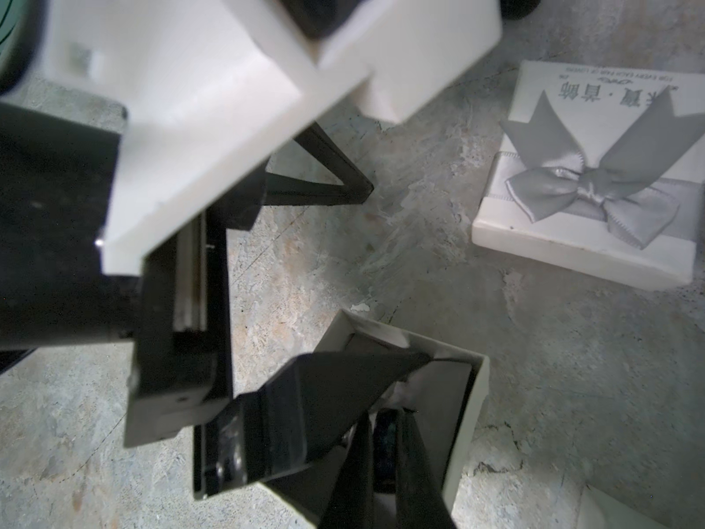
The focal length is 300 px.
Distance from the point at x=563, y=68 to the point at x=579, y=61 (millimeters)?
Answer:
57 mm
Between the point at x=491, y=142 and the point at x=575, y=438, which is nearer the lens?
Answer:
the point at x=575, y=438
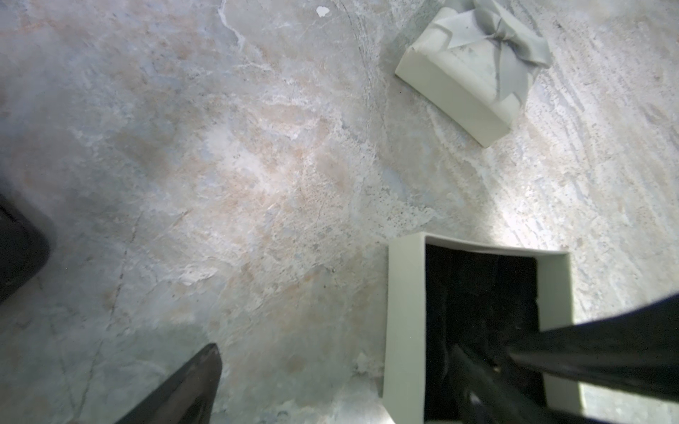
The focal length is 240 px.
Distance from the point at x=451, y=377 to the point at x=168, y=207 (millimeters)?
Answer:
142 mm
